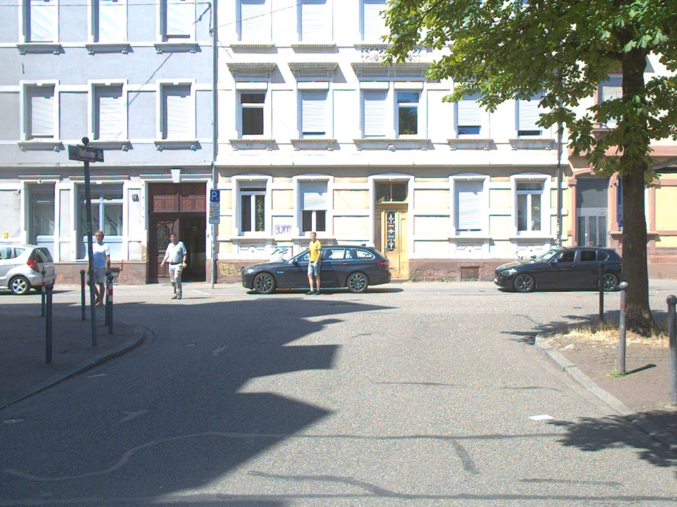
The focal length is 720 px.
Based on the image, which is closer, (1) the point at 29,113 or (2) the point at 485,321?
(2) the point at 485,321

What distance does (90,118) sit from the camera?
28.3m

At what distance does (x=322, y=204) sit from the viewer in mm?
28078

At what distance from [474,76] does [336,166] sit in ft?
53.4

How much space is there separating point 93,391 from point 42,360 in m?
2.08

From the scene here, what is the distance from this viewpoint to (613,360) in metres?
8.60

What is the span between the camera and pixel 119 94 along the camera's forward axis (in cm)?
2837

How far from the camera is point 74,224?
28336 millimetres

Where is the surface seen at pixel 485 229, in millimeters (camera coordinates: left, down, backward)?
(-5661, -885, -27577)

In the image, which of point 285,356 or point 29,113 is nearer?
point 285,356

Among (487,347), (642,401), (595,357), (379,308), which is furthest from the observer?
(379,308)

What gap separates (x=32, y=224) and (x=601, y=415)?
26.5m

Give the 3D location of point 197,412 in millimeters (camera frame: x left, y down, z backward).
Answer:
(1318, 1424, -6850)

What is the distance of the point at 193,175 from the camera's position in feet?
91.9

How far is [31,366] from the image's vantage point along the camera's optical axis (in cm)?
939

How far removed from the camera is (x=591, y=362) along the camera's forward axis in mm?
8735

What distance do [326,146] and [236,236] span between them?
15.7 feet

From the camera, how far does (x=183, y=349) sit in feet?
36.7

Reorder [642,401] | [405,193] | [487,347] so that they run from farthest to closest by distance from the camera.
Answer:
[405,193] > [487,347] > [642,401]

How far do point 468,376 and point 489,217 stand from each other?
1973 cm

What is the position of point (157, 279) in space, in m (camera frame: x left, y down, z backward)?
(6.99, 0.96, -28.40)

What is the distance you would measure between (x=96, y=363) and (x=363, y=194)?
61.7 ft

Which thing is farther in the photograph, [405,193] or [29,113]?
[405,193]
